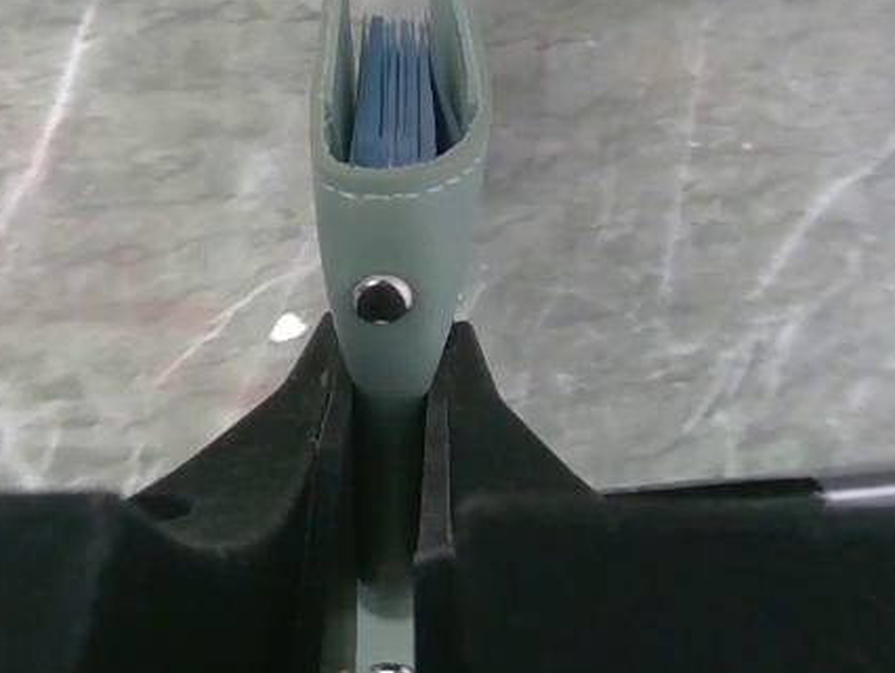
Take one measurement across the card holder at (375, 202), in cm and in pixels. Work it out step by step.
True span ~ 1.9 cm
Opposite edges: (314, 182), (482, 182)
Span in the image = 482 - 314 = 168 px
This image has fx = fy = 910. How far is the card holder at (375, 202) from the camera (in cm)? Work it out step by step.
Distance = focal length * true span / span in the image = 910 * 1.9 / 168 = 10.3 cm
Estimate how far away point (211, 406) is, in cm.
27.1
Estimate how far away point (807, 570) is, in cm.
3.1
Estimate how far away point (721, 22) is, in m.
0.251
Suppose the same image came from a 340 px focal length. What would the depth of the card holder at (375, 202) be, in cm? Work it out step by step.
Distance = focal length * true span / span in the image = 340 * 1.9 / 168 = 3.8 cm
